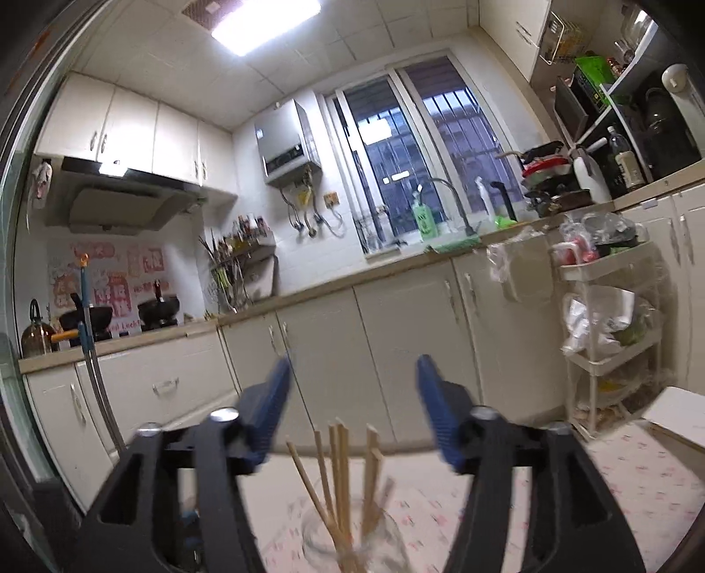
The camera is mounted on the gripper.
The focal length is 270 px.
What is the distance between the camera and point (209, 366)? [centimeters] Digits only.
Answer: 121.9
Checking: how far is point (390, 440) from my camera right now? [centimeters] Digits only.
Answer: 106.0
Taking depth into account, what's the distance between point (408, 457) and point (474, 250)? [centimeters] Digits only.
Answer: 81.8
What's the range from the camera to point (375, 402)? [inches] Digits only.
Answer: 43.2
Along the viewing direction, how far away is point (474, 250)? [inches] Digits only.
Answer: 32.4
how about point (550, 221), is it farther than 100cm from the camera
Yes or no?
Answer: no
